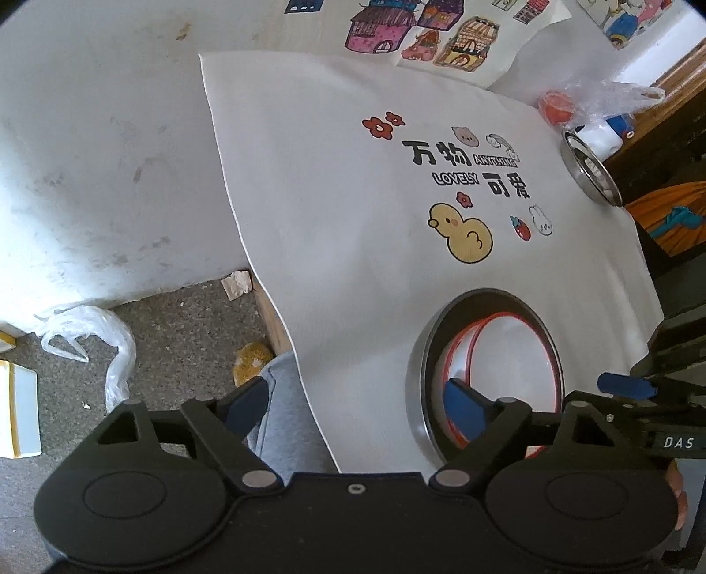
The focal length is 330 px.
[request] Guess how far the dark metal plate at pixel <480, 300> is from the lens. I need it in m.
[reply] 0.185 m.
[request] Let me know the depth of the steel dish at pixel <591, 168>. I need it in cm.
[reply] 47.3 cm.
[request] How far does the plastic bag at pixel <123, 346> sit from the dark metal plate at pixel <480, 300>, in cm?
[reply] 75.9 cm.
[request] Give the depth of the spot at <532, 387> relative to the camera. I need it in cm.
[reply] 17.9 cm.
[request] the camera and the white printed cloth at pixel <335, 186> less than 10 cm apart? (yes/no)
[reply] No.
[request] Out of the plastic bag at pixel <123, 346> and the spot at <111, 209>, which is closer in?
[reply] The spot at <111, 209>.
